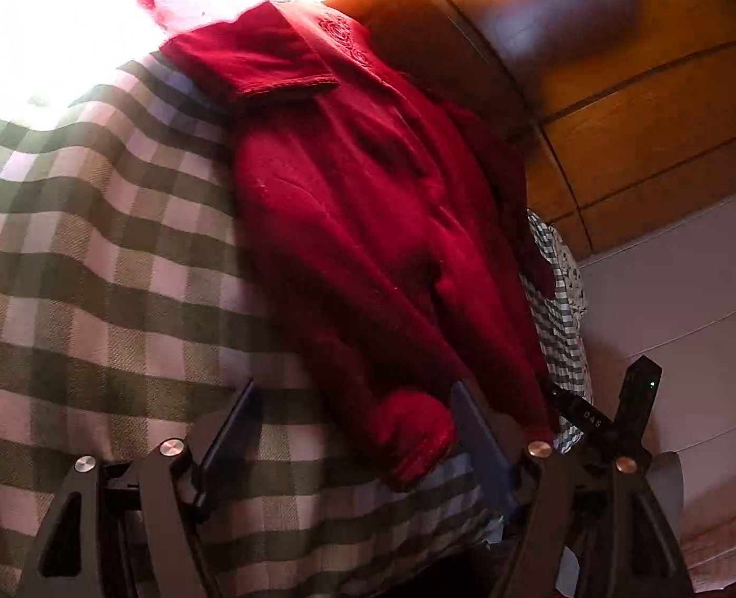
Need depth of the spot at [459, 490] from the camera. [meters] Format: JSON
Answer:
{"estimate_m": 0.161}
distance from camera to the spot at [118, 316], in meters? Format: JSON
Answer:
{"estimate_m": 0.075}
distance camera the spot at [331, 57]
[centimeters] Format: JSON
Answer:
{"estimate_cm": 17.0}
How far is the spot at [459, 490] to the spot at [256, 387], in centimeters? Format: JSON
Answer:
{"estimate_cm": 13.8}
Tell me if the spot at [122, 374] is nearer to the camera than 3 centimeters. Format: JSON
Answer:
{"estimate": false}
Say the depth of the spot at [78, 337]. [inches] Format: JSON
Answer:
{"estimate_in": 2.5}
